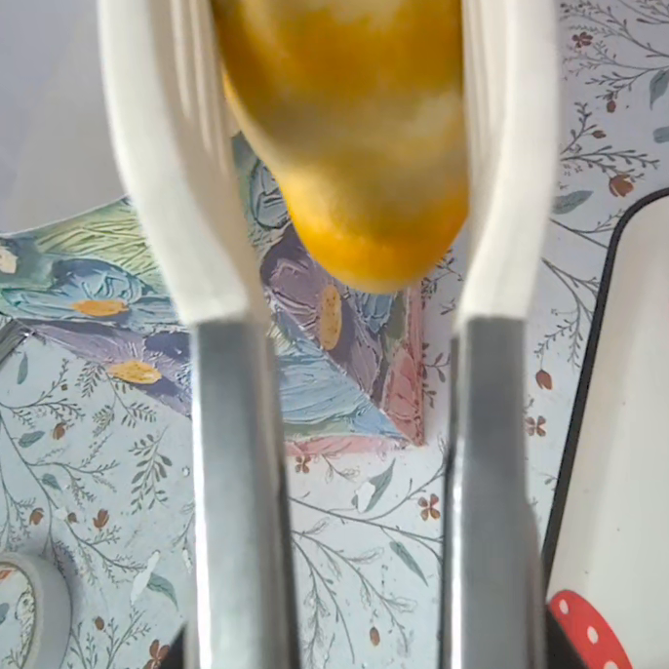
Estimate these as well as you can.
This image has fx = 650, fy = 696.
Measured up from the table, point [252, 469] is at 33.1 cm.
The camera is 38.8 cm above the table.
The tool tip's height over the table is 28.7 cm.
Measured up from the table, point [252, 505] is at 33.0 cm.
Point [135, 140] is 34.8 cm above the table.
